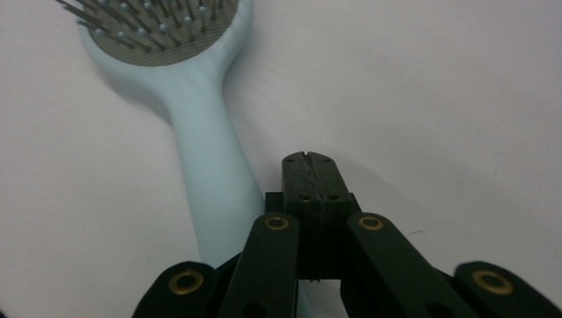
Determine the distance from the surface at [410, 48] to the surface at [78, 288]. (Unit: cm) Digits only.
23.0
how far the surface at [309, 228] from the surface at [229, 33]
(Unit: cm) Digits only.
11.3
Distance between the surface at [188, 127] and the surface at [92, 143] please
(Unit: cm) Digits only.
6.9
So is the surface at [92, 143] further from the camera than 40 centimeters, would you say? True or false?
False
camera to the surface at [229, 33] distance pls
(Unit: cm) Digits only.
14.8
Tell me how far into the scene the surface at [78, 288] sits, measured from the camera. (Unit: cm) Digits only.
14.4
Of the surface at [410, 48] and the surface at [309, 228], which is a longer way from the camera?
surface at [410, 48]
